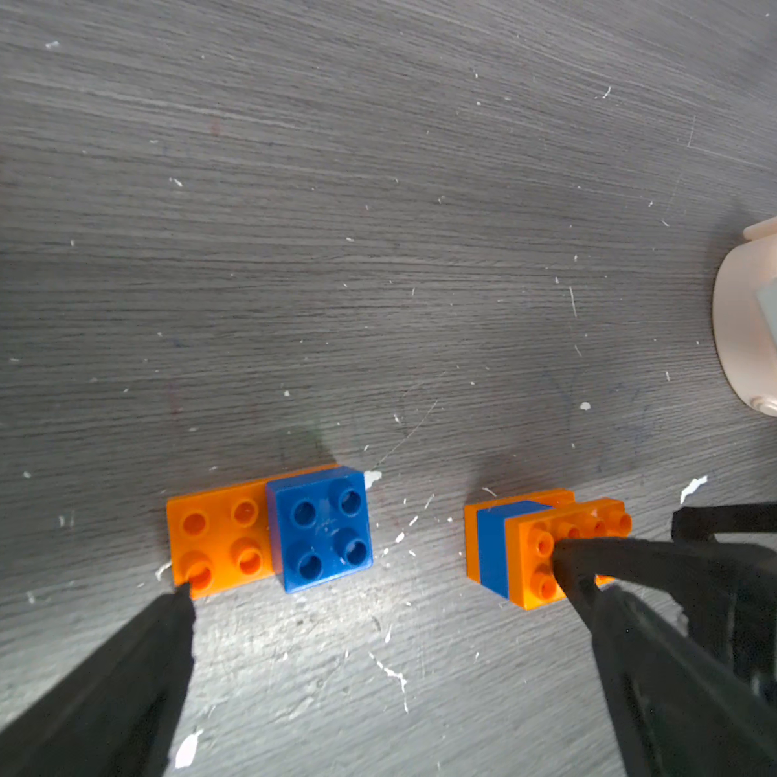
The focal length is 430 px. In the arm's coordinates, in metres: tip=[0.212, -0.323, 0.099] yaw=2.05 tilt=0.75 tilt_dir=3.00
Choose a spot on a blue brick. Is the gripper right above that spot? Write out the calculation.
Blue brick: at (317, 503)
Spot straight below the gripper: (310, 561)
Gap right in the image ≈ 0.003 m
Gap up in the image ≈ 0.017 m
Image right, in the arm's axes = (cos(yaw), sin(yaw)) = (cos(2.05), sin(2.05)) = (-0.461, 0.887)
Image up, in the arm's axes = (-sin(yaw), cos(yaw)) = (-0.887, -0.461)
Move = gap right × image right + gap up × image up = 0.003 × (-0.461, 0.887) + 0.017 × (-0.887, -0.461) = (-0.016, -0.005) m
Target = tip + move = (0.212, -0.323) + (-0.016, -0.005) = (0.196, -0.328) m
Length of the move = √((-0.016)² + (-0.005)²) = 0.017 m
Lined up (within 0.02 m)? 0.017 < 0.02, so yes
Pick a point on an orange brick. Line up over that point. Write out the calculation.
Orange brick: at (217, 522)
Spot straight below the gripper: (310, 561)
Gap right in the image ≈ -0.025 m
Gap up in the image ≈ 0.011 m
Image right, in the arm's axes = (cos(yaw), sin(yaw)) = (cos(2.05), sin(2.05)) = (-0.461, 0.887)
Image up, in the arm's axes = (-sin(yaw), cos(yaw)) = (-0.887, -0.461)
Move = gap right × image right + gap up × image up = -0.025 × (-0.461, 0.887) + 0.011 × (-0.887, -0.461) = (0.002, -0.027) m
Target = tip + move = (0.212, -0.323) + (0.002, -0.027) = (0.214, -0.350) m
Length of the move = √(0.002² + (-0.027)²) = 0.027 m
Lined up before moving (within 0.02 m)? 0.027 ≥ 0.02, so no
